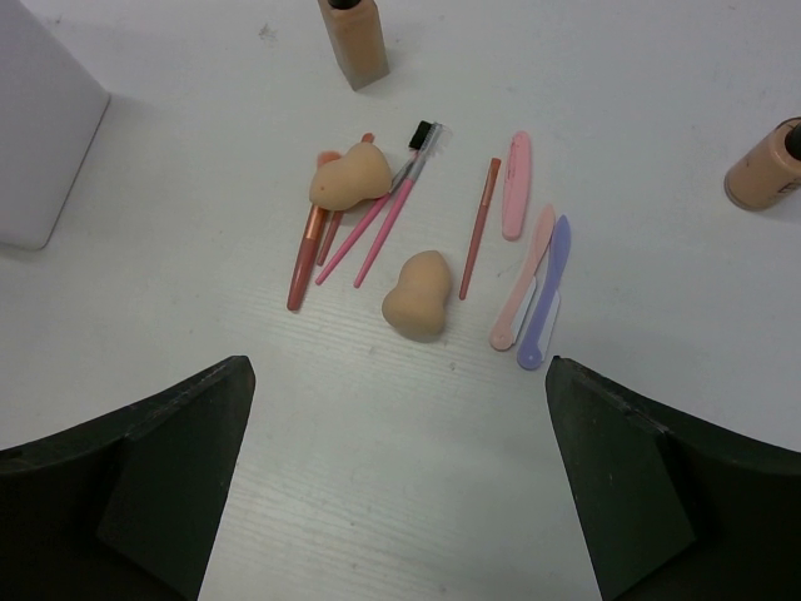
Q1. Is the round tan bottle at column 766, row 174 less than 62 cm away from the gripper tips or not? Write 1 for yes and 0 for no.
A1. 1

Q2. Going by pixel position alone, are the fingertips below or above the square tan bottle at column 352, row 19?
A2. below

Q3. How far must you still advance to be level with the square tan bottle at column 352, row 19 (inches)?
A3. 10.0

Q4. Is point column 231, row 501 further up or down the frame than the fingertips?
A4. down

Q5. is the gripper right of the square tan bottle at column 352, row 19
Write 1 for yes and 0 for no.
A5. 1

